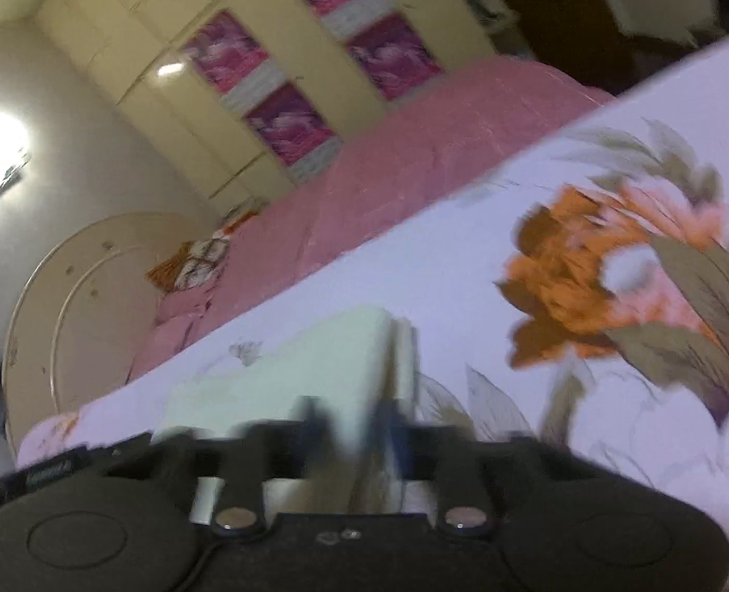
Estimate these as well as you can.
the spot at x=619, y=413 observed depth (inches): 4.5
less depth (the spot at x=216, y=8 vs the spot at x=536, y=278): spot at x=536, y=278
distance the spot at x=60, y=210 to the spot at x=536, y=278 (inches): 82.4
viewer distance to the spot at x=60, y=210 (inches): 58.0
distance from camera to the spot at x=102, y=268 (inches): 60.8
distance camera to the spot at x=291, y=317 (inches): 12.3
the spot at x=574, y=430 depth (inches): 4.8
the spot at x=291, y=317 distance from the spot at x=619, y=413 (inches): 9.9
